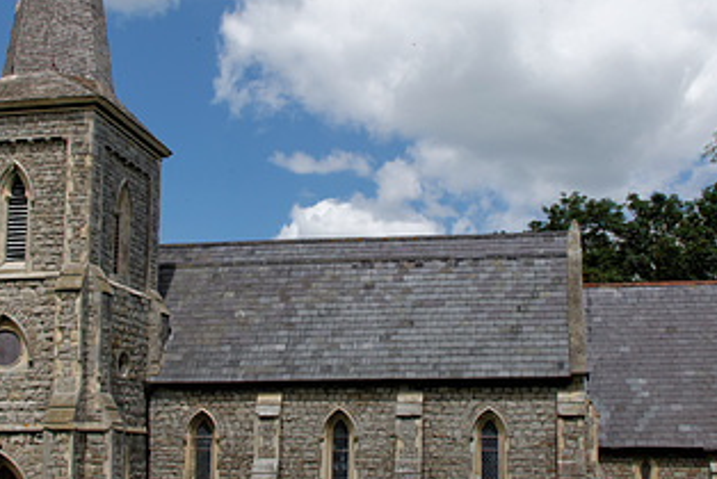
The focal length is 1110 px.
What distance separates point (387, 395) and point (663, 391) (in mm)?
6956

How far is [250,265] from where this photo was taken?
3026 cm

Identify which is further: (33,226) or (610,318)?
(610,318)

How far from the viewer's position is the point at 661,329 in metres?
29.2

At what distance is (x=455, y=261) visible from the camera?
29.2 m

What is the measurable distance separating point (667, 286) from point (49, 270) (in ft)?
53.2

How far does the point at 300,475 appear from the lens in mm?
26260

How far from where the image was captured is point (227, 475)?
26.6m

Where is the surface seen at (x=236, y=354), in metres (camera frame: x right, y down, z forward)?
(-3.03, 2.83, 27.59)

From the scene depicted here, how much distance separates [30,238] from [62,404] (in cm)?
400

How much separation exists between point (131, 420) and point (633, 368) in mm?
12512

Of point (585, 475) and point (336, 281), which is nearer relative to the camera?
point (585, 475)

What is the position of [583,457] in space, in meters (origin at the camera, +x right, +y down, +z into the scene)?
(4.92, 4.75, 24.81)

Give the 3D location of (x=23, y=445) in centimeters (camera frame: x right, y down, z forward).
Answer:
(-726, 446, 2422)

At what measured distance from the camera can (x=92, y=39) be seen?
27.4 meters

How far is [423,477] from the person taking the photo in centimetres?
2573

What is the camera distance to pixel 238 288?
2969cm

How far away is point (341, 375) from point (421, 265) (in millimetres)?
4387

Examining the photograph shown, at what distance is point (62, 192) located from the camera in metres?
25.3

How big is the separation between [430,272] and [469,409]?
14.6ft

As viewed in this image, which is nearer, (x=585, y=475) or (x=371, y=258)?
(x=585, y=475)
